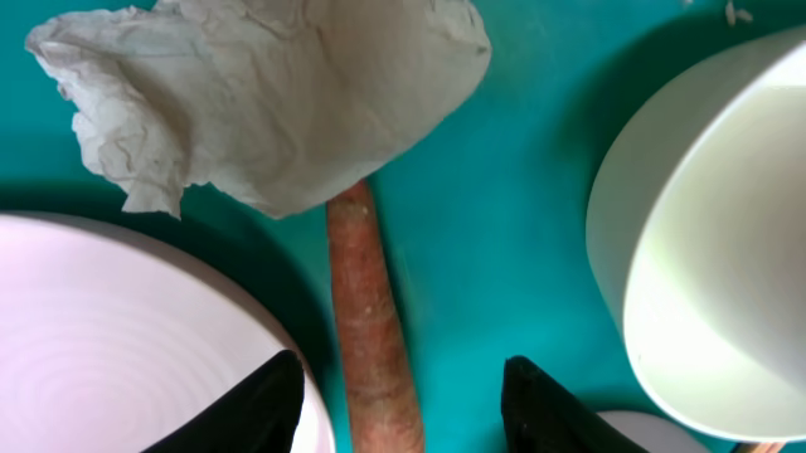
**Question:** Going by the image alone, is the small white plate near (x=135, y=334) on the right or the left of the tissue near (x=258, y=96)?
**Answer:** left

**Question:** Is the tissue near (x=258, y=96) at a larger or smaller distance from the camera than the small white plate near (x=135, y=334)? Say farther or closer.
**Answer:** closer

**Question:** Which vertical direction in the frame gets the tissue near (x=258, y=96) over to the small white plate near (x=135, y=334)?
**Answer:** down

